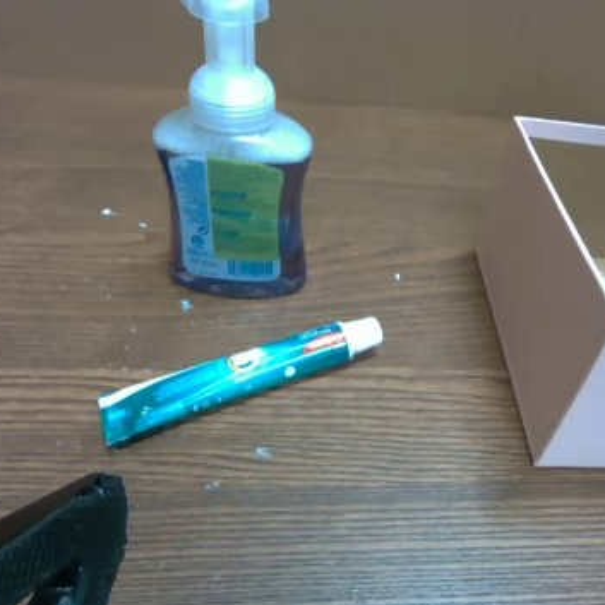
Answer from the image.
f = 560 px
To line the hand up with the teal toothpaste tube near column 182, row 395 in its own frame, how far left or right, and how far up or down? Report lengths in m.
left by 0.098 m and down by 0.083 m
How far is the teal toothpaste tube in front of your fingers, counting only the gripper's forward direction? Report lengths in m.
0.152 m
